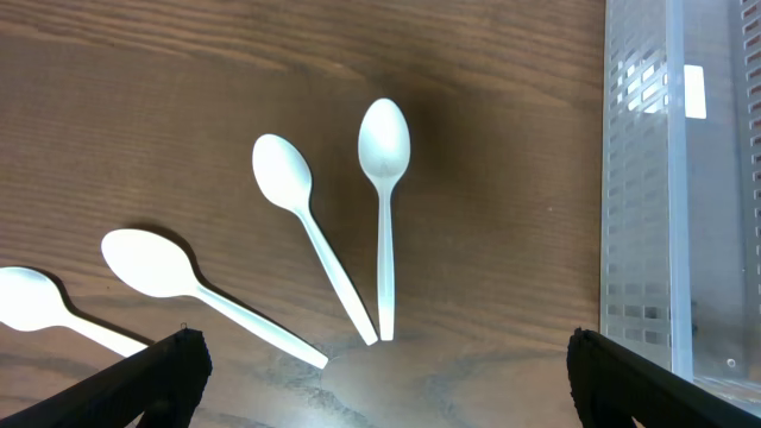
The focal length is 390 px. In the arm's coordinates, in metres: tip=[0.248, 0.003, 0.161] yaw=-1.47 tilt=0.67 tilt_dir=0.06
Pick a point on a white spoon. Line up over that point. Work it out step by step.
White spoon: pixel (384, 132)
Where the gripper would land: (373, 318)
Gap right in the image: about 0.006 m
Gap up in the image: about 0.131 m
Image right, in the arm's axes = (cos(yaw), sin(yaw)) = (cos(-1.47), sin(-1.47)) = (0.101, -0.995)
Image up, in the arm's axes = (-sin(yaw), cos(yaw)) = (0.995, 0.101)
Move = gap right * image right + gap up * image up = 0.006 * (0.101, -0.995) + 0.131 * (0.995, 0.101) = (0.131, 0.007) m
New position = tip + move = (0.248, 0.003) + (0.131, 0.007) = (0.379, 0.010) m
Length of the move = sqrt(0.131^2 + 0.007^2) = 0.131 m
Lined up before moving (within 0.02 m)? 0.131 >= 0.02, so no
